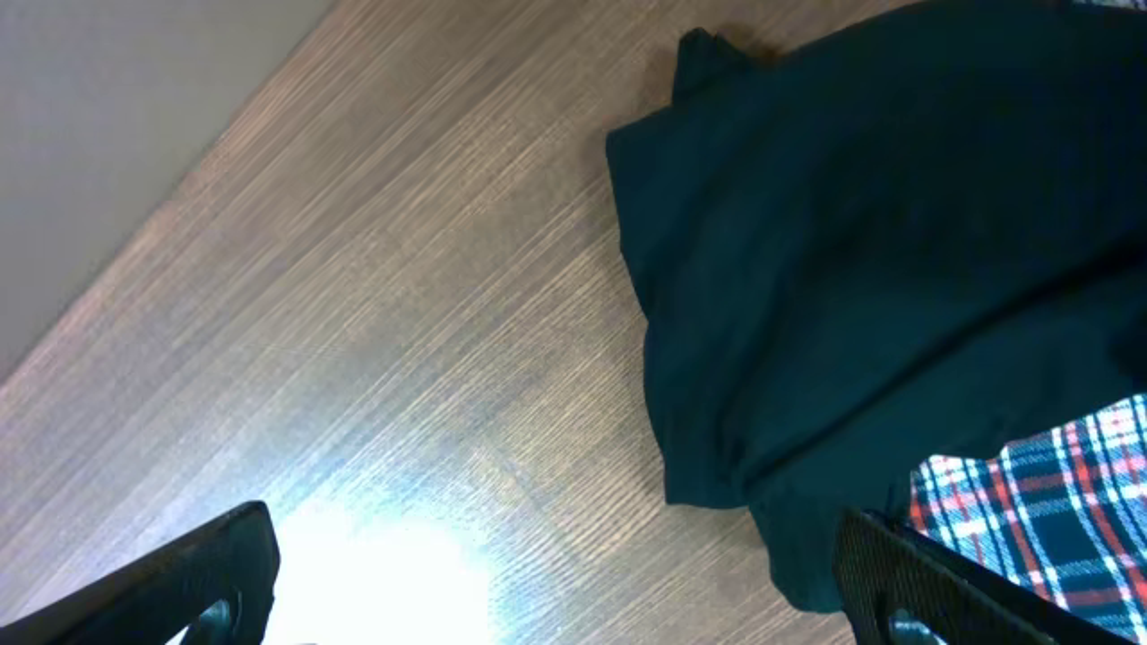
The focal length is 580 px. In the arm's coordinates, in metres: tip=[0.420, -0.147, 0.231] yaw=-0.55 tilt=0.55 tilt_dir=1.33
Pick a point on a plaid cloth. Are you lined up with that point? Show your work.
Plaid cloth: pixel (1036, 511)
Spot straight below the gripper: (646, 424)
Error right in the image ≈ 0.174 m
Error up in the image ≈ -0.033 m
Image right, in the arm's axes = (cos(yaw), sin(yaw)) = (cos(-0.55), sin(-0.55)) = (0.853, -0.523)
Image up, in the arm's axes = (-sin(yaw), cos(yaw)) = (0.523, 0.853)
Move = error right * image right + error up * image up = 0.174 * (0.853, -0.523) + (-0.033) * (0.523, 0.853) = (0.131, -0.119) m
Goal = tip + move = (0.420, -0.147) + (0.131, -0.119) = (0.551, -0.266) m
Length of the move = sqrt(0.131^2 + (-0.119)^2) = 0.177 m
Lined up (within 0.02 m)? 0.177 >= 0.02, so no
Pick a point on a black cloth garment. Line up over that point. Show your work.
Black cloth garment: pixel (882, 189)
Spot straight below the gripper: (646, 424)
Error right in the image ≈ 0.104 m
Error up in the image ≈ 0.105 m
Image right, in the arm's axes = (cos(yaw), sin(yaw)) = (cos(-0.55), sin(-0.55)) = (0.853, -0.523)
Image up, in the arm's axes = (-sin(yaw), cos(yaw)) = (0.523, 0.853)
Move = error right * image right + error up * image up = 0.104 * (0.853, -0.523) + 0.105 * (0.523, 0.853) = (0.144, 0.035) m
Goal = tip + move = (0.420, -0.147) + (0.144, 0.035) = (0.564, -0.112) m
Length of the move = sqrt(0.144^2 + 0.035^2) = 0.148 m
Lined up already (within 0.02 m)? 0.148 >= 0.02, so no
